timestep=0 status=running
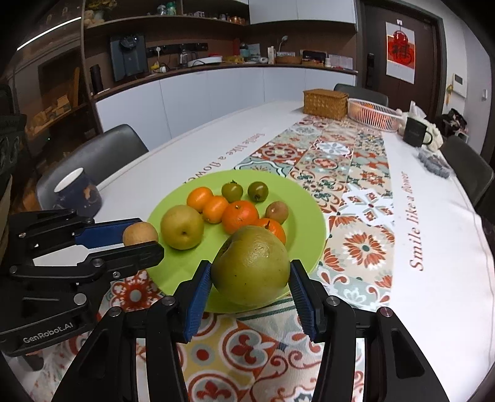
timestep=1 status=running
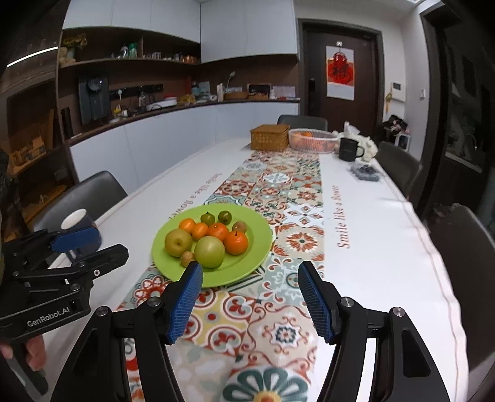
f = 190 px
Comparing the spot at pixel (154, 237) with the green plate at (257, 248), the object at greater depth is the spot at pixel (154, 237).
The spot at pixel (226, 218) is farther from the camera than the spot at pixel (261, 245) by 0.06 meters.
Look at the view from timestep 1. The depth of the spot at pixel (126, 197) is 0.53 meters.
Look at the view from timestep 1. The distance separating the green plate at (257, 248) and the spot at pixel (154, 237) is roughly 0.22 meters.
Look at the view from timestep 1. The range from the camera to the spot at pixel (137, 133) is 1.00 meters.
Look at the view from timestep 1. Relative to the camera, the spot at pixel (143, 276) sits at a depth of 0.28 meters.
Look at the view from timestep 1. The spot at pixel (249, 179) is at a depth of 0.58 meters.
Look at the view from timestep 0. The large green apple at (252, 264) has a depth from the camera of 0.09 meters.
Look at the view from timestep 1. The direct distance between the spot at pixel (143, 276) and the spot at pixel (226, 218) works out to 0.19 meters.
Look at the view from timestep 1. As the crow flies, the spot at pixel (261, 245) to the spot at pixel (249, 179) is 0.31 meters.
